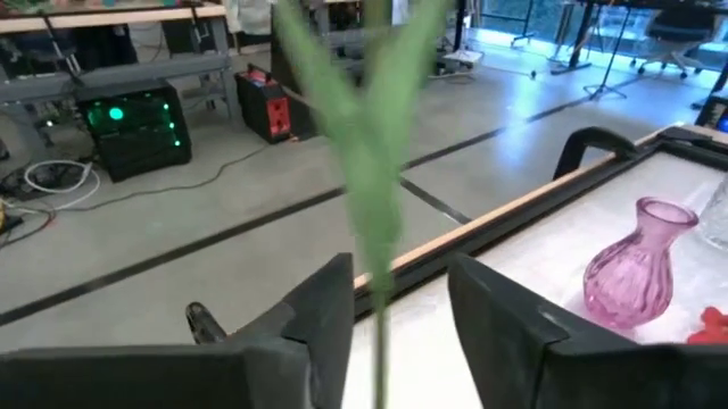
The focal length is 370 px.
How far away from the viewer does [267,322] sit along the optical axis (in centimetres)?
6.6

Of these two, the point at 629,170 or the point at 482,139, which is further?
the point at 482,139

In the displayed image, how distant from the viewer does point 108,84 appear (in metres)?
2.032

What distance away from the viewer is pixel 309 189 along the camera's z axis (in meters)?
2.066

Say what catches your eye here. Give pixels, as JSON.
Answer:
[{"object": "green stem", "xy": [375, 243]}]

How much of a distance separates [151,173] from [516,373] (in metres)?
2.521

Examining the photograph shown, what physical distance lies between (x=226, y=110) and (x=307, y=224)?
4.989 feet

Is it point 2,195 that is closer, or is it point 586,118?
point 2,195

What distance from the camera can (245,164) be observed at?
2.300 meters

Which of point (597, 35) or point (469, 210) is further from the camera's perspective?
point (597, 35)

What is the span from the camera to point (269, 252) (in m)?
1.639

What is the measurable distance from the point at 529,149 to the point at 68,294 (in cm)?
264.1

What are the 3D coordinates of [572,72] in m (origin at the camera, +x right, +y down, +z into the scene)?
(2.290, -1.522, 4.080)

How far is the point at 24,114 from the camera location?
197.3 cm

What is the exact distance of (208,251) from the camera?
5.377ft

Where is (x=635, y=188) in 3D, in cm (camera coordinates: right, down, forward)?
(37.1, -2.8, 50.5)

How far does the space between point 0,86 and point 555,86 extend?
419.1 centimetres

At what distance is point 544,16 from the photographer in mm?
4508
